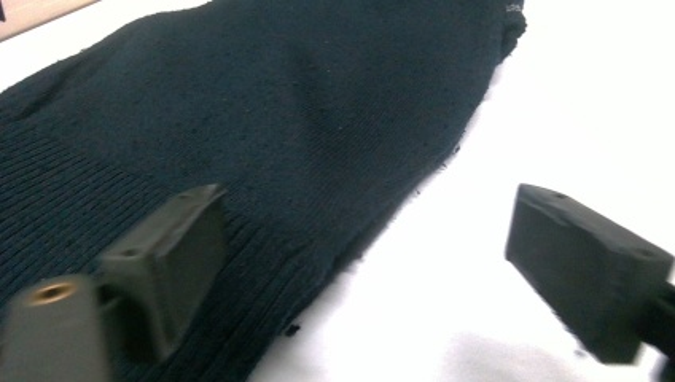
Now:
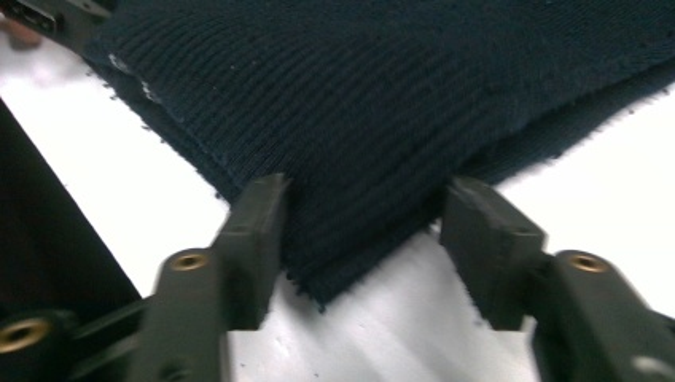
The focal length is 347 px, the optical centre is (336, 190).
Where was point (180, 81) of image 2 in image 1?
out of view
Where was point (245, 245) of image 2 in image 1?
on the gripper
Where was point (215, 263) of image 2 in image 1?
on the gripper
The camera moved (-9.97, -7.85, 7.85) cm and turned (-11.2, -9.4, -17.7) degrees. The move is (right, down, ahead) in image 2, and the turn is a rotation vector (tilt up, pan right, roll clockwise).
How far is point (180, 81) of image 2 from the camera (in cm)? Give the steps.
Match in image 1: out of view, so can't triangulate
Depth by eye: about 13.4 cm
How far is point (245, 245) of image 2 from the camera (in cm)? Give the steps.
Match in image 1: it moves with the camera, so can't triangulate
Depth by eye: about 7.1 cm
